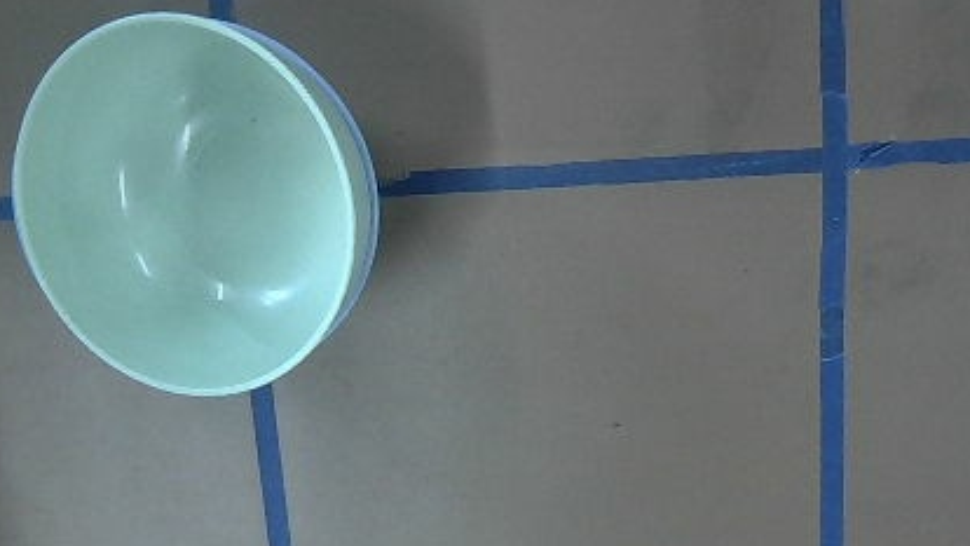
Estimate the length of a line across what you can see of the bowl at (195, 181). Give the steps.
Actual size ≈ 13.6 cm
Edges: (66, 323), (316, 73)
Size in pixels = √((316 − 66)² + (323 − 73)²) = 354 px
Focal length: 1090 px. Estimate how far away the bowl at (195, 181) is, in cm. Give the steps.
Depth = focal length × actual size ÷ size in pixels = 1090 × 13.6 ÷ 354 = 41.9 cm
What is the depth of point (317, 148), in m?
0.436
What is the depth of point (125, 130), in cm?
42.6
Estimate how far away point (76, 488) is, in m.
0.489
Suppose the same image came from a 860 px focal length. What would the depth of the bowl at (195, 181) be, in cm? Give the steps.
Depth = focal length × actual size ÷ size in pixels = 860 × 13.6 ÷ 354 = 33.0 cm
